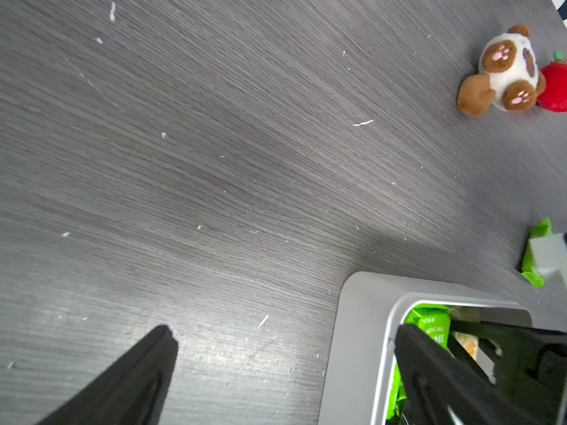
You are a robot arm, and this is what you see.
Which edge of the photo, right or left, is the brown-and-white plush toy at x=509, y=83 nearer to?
right

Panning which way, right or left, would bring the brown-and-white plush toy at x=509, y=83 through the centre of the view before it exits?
right

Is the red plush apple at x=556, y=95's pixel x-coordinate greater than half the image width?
yes

